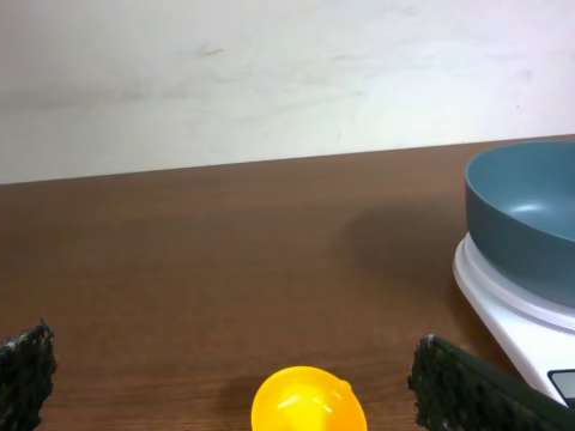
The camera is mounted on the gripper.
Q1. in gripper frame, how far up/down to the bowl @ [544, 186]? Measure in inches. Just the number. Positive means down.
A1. 2.1

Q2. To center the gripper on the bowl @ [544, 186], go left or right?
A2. right

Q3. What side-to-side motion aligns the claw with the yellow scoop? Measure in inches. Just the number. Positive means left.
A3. -1.6

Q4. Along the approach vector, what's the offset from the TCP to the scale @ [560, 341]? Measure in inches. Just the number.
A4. 4.8

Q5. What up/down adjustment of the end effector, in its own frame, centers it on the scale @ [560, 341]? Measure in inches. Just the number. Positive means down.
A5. 4.6

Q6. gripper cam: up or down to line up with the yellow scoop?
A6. down

